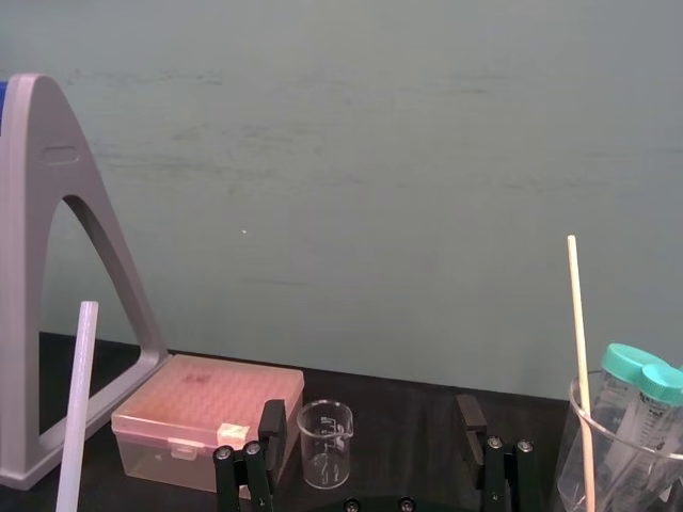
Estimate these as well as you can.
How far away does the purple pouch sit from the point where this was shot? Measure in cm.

I can't tell, because I don't see any purple pouch.

Pixel (x=388, y=41) is how far from the camera? Measure in cm.

about 57.1 cm

Where in the image do you see a wooden stick, and how far from the camera (in cm)?

(x=582, y=373), 26.5 cm

